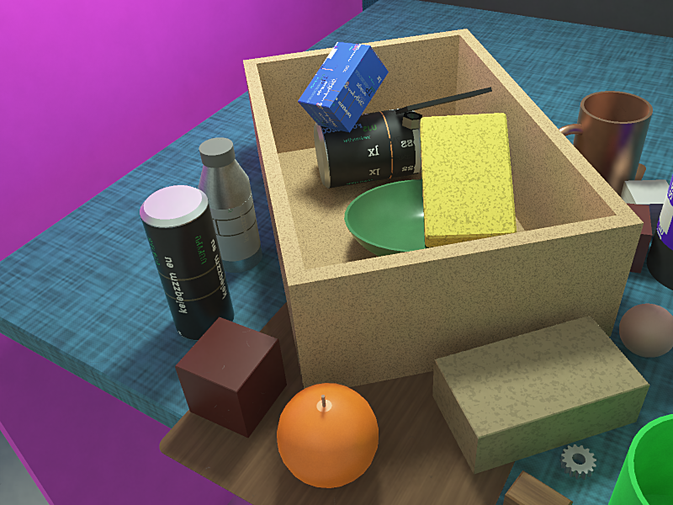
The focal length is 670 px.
So is the block near column 232, row 375 further from the camera than 9 inches, would you say? Yes or no? -> yes
Answer this for the image: the tile near column 443, row 100 closer to the camera than the box near column 536, row 392? Yes or no? -> no
how far away is pixel column 323, row 161 from the camera in this shot
(in inches) Leave out the unit. -> 27.6
Estimate the distance between the camera and pixel column 277, row 425. (in inches) Leave out the unit. -> 20.2
